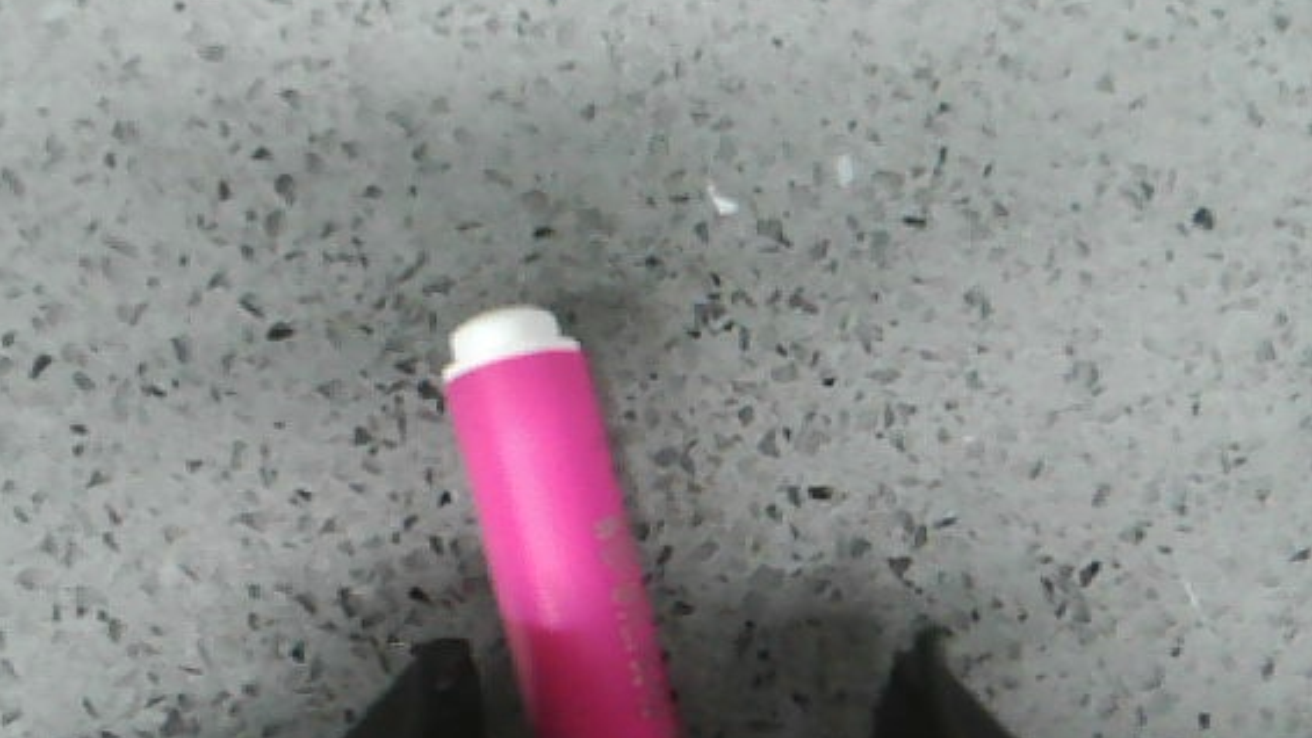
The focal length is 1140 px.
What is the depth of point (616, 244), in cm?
13.6
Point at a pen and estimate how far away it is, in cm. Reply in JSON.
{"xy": [572, 664], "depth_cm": 11.6}
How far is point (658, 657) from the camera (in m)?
0.122
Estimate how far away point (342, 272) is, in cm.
13.2
